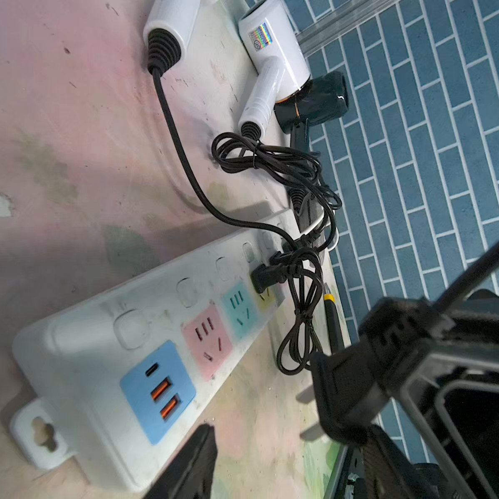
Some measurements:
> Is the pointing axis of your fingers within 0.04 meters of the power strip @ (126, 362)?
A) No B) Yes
A) No
